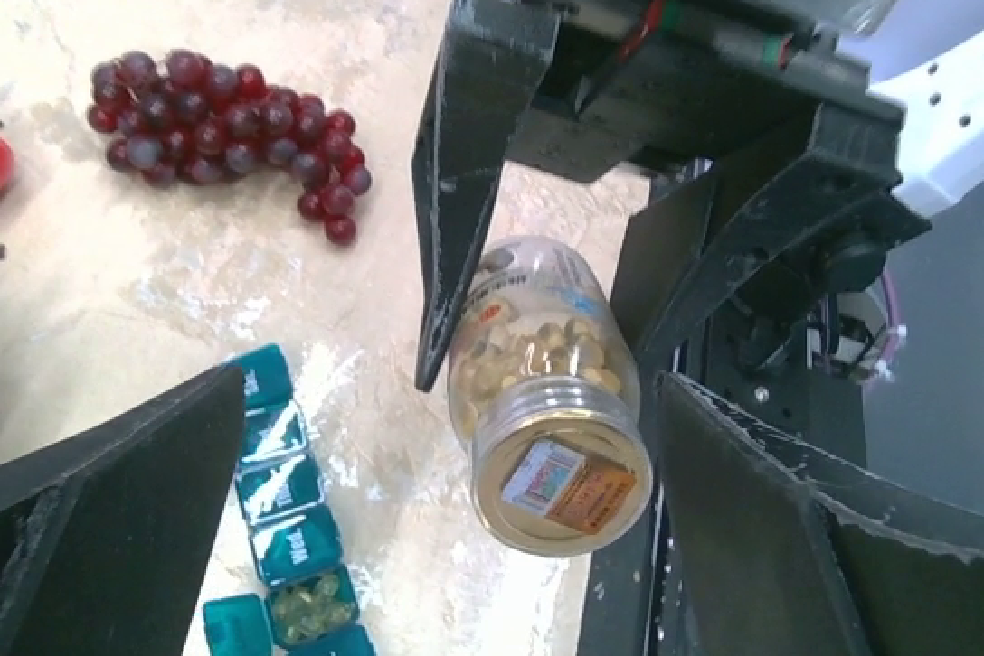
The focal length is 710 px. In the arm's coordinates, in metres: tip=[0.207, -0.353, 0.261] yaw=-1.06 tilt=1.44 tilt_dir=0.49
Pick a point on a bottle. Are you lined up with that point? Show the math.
Bottle: pixel (543, 376)
Going straight down, the gripper lands at: (380, 596)
Error right in the image: about 0.023 m
Error up in the image: about 0.008 m
Image right, in the arm's axes = (cos(yaw), sin(yaw)) = (cos(-1.06), sin(-1.06)) = (0.489, -0.872)
Image up, in the arm's axes = (-sin(yaw), cos(yaw)) = (0.872, 0.489)
Move = error right * image right + error up * image up = 0.023 * (0.489, -0.872) + 0.008 * (0.872, 0.489) = (0.018, -0.016) m
Goal = tip + move = (0.207, -0.353) + (0.018, -0.016) = (0.225, -0.369) m
Length of the move = sqrt(0.018^2 + (-0.016)^2) = 0.024 m
Lined up (within 0.02 m)? 0.024 >= 0.02, so no
